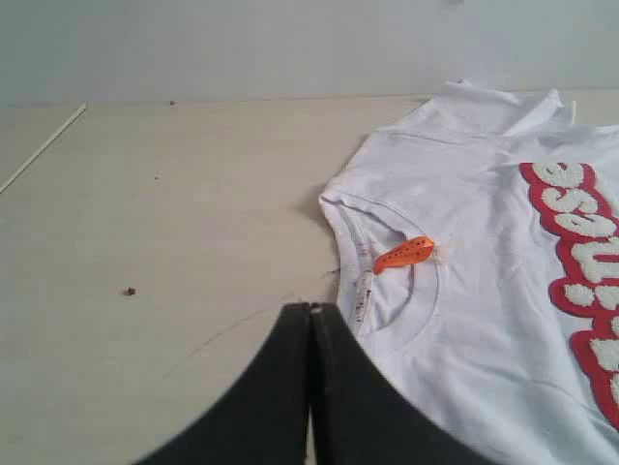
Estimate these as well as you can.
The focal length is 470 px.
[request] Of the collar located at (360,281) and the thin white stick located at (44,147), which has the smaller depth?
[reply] the collar
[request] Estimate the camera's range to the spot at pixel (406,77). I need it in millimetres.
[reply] 659 millimetres
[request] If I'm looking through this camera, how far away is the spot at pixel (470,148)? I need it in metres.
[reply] 0.534 metres
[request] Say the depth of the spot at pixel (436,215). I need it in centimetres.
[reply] 43.6 centimetres
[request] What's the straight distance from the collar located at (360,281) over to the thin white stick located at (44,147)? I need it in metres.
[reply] 0.452 metres
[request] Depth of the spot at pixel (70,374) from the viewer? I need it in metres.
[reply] 0.320 metres
